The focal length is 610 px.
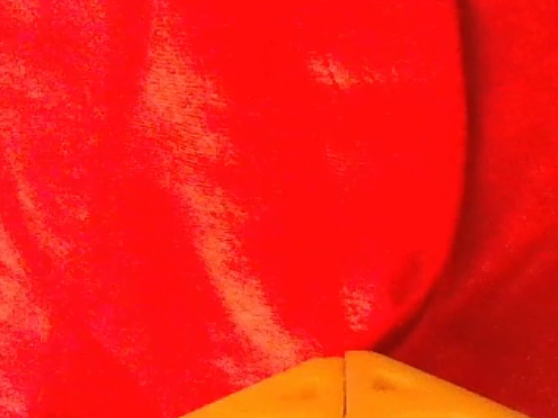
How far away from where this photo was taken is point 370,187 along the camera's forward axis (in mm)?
108

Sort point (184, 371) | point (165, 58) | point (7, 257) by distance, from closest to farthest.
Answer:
1. point (165, 58)
2. point (184, 371)
3. point (7, 257)

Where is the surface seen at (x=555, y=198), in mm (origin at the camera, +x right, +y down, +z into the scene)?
(45, -2, 97)

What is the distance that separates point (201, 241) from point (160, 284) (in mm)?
17

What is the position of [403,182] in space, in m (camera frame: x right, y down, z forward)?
(0.022, -0.005, 0.105)

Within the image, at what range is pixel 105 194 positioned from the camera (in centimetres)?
13.8

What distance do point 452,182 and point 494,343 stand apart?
3.0 cm

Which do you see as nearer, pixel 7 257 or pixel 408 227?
pixel 408 227

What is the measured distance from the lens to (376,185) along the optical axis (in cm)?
10.8

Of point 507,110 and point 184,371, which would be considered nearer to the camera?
point 507,110

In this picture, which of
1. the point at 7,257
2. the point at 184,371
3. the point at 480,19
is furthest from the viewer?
the point at 7,257

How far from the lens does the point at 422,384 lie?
80mm

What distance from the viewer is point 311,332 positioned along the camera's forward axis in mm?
119

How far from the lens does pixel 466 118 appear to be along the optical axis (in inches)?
3.85

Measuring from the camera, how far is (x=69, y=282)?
151mm

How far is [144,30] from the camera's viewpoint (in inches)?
4.66

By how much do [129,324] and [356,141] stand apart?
7.0cm

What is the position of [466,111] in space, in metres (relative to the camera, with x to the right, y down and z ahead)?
(0.031, -0.016, 0.098)

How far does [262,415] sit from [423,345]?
0.047m

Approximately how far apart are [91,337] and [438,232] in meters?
0.089

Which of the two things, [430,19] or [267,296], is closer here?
[430,19]

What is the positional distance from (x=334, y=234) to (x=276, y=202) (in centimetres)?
1.2

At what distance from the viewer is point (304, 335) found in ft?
0.393
